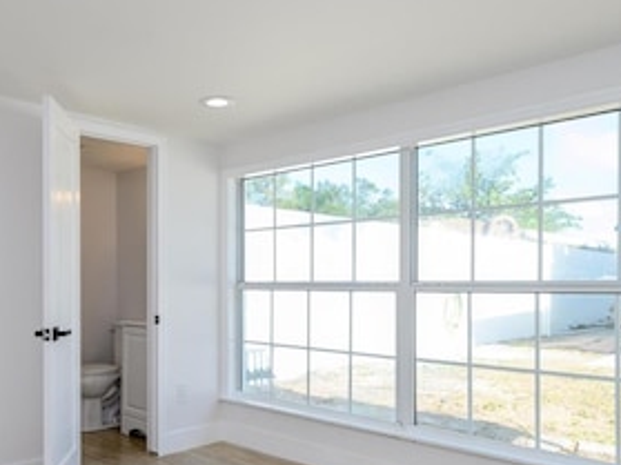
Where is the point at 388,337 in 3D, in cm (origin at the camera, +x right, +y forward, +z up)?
(45, 374, -66)

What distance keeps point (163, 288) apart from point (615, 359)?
2.71 m

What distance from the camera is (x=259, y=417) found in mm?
4197

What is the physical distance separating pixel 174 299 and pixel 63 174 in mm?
1322

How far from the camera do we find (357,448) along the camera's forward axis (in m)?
3.66

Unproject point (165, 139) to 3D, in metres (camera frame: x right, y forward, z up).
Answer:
(-1.05, 4.22, 0.65)

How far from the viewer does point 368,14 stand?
251cm

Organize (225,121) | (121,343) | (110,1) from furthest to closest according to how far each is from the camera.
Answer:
(121,343) → (225,121) → (110,1)

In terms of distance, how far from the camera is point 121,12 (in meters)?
2.36

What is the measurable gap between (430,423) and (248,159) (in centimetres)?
222

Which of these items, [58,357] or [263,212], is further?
[263,212]

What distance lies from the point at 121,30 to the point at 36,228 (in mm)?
1494

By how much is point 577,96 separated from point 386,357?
1711mm

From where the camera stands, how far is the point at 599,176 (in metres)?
3.08

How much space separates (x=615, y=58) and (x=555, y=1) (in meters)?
0.66

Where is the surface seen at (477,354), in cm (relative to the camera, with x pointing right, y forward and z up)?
(88, 337, -68)

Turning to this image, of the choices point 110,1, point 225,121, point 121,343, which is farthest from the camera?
point 121,343

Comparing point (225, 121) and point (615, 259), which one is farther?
point (225, 121)

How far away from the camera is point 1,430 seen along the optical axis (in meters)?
3.15

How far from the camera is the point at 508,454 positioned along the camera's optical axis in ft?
10.1

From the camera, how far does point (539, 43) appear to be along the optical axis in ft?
9.53

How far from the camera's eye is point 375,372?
12.4 feet

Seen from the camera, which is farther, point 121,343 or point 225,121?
point 121,343
